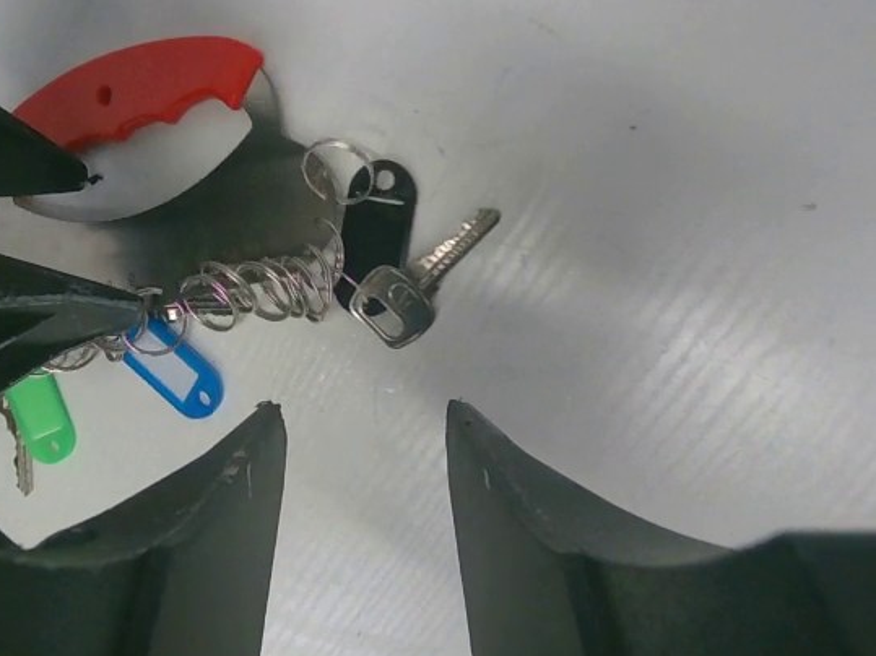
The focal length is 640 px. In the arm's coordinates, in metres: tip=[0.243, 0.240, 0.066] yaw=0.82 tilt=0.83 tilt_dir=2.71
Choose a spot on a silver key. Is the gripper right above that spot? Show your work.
Silver key: pixel (403, 293)
Spot straight below the gripper: (422, 381)
Error right in the picture ≈ -0.005 m
Error up in the picture ≈ 0.028 m
Picture right, in the arm's axes = (cos(yaw), sin(yaw)) = (cos(0.82), sin(0.82)) = (0.682, 0.731)
Picture up, in the arm's axes = (-sin(yaw), cos(yaw)) = (-0.731, 0.682)
Move = error right × picture right + error up × picture up = -0.005 × (0.682, 0.731) + 0.028 × (-0.731, 0.682) = (-0.024, 0.015) m
New position = tip + move = (0.243, 0.240) + (-0.024, 0.015) = (0.219, 0.255) m
Distance to move = √((-0.024)² + 0.015²) = 0.028 m
Lined up (within 0.02 m)? 0.028 ≥ 0.02, so no
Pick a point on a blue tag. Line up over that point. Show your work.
Blue tag: pixel (182, 375)
Spot straight below the gripper: (422, 381)
Error right in the picture ≈ -0.088 m
Error up in the picture ≈ -0.003 m
Picture right, in the arm's axes = (cos(yaw), sin(yaw)) = (cos(0.82), sin(0.82)) = (0.682, 0.731)
Picture up, in the arm's axes = (-sin(yaw), cos(yaw)) = (-0.731, 0.682)
Move = error right × picture right + error up × picture up = -0.088 × (0.682, 0.731) + (-0.003) × (-0.731, 0.682) = (-0.058, -0.066) m
New position = tip + move = (0.243, 0.240) + (-0.058, -0.066) = (0.185, 0.174) m
Distance to move = √((-0.058)² + (-0.066)²) = 0.088 m
Lined up to begin with (within 0.02 m)? 0.088 ≥ 0.02, so no
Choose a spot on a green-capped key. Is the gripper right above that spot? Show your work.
Green-capped key: pixel (34, 398)
Spot straight below the gripper: (422, 381)
Error right in the picture ≈ -0.154 m
Error up in the picture ≈ -0.014 m
Picture right, in the arm's axes = (cos(yaw), sin(yaw)) = (cos(0.82), sin(0.82)) = (0.682, 0.731)
Picture up, in the arm's axes = (-sin(yaw), cos(yaw)) = (-0.731, 0.682)
Move = error right × picture right + error up × picture up = -0.154 × (0.682, 0.731) + (-0.014) × (-0.731, 0.682) = (-0.095, -0.122) m
New position = tip + move = (0.243, 0.240) + (-0.095, -0.122) = (0.148, 0.118) m
Distance to move = √((-0.095)² + (-0.122)²) = 0.155 m
Lined up (within 0.02 m)? 0.155 ≥ 0.02, so no
